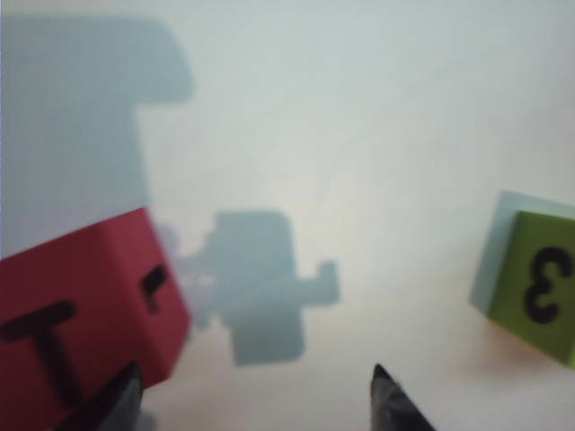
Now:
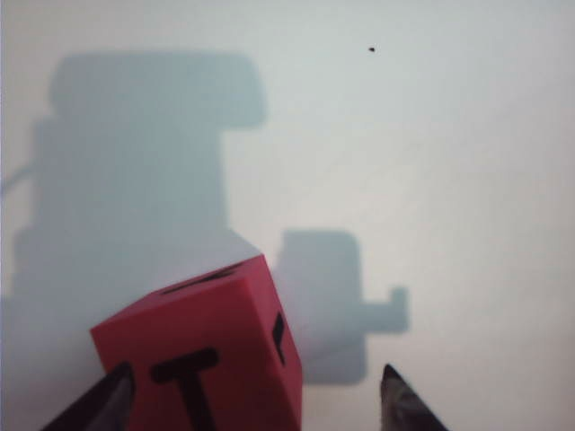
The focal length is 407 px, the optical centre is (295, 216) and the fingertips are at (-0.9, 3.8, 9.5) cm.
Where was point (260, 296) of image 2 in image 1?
[128, 247]
